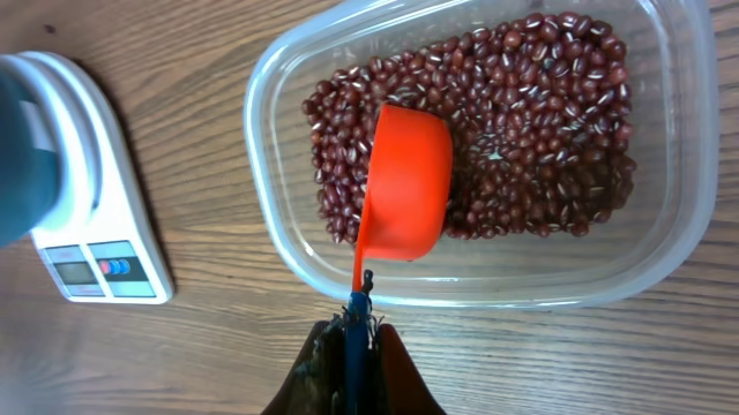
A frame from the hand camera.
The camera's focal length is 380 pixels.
which one closer to camera, the point at x=642, y=45 or the point at x=388, y=269? the point at x=642, y=45
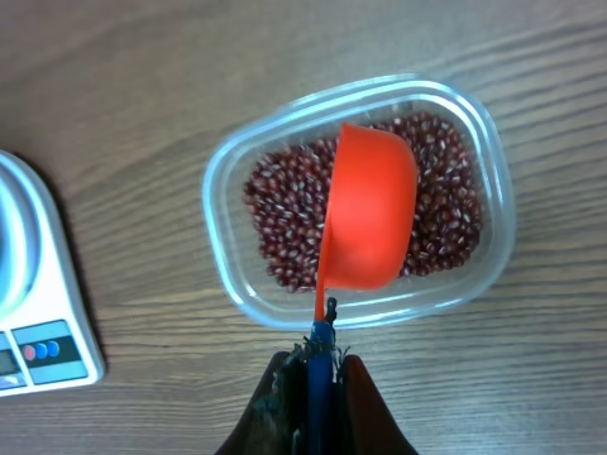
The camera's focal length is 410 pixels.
which one closer to camera, the point at x=445, y=225 or the point at x=133, y=287? the point at x=445, y=225
